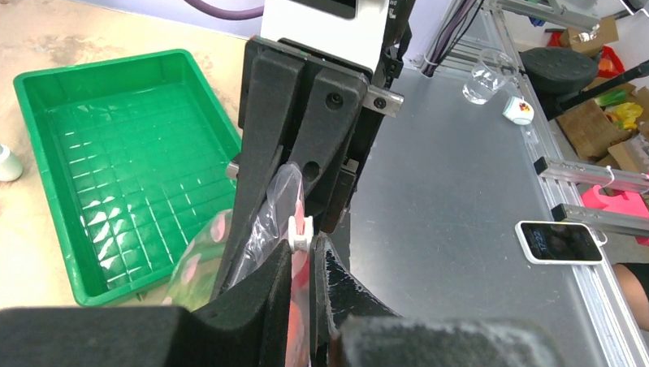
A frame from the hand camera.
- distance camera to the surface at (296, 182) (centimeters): 15.7
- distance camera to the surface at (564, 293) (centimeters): 56.4
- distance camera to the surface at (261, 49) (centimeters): 16.1
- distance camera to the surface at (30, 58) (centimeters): 58.5
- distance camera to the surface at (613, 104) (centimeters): 233.9
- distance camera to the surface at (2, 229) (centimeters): 42.9
